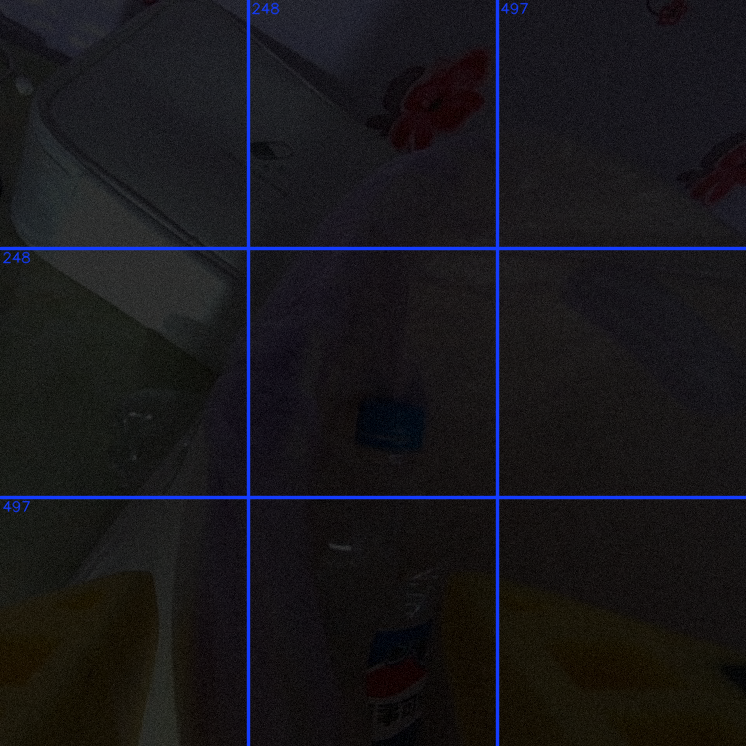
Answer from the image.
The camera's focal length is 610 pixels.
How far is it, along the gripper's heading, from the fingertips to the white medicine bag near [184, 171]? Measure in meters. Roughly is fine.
0.32m
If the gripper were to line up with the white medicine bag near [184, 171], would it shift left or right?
left
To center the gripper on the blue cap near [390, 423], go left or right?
right
